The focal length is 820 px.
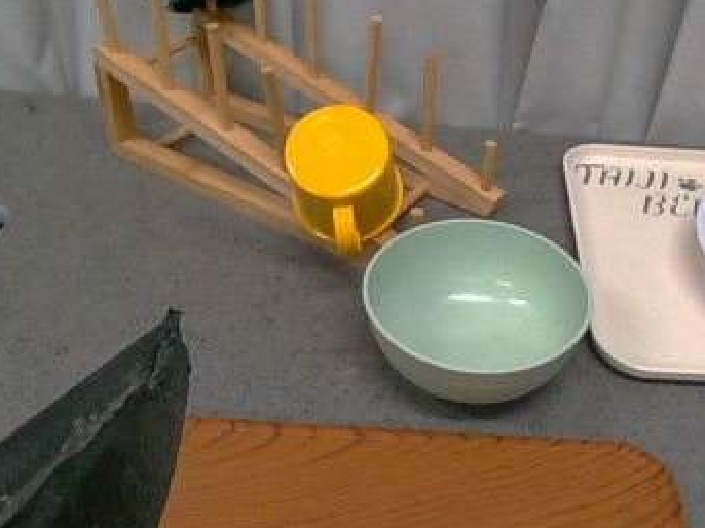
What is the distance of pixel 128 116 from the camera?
70.5 cm

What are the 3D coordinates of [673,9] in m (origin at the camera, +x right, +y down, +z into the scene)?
(0.275, -0.219, 0.666)

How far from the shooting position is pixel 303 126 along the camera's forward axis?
0.528 meters

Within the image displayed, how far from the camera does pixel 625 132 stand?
2.427ft

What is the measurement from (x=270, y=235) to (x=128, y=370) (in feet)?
1.779

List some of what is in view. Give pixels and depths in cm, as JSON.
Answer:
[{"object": "pale green round bowl", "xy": [473, 305], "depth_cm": 54.1}]

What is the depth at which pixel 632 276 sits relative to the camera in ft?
1.905

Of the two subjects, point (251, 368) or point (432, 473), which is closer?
point (432, 473)

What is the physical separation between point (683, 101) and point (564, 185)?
13.9cm

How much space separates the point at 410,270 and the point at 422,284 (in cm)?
1.4

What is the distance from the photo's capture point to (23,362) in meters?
0.528

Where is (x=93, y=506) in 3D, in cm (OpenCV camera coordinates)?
(-2.4, 2.2, 8.1)

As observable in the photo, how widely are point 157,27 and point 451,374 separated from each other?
362mm

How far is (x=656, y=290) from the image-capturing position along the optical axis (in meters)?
0.567

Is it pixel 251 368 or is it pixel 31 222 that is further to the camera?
pixel 31 222

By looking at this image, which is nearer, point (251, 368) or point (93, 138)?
point (251, 368)

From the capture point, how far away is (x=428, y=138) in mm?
650

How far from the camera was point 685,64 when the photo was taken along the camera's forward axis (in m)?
0.673
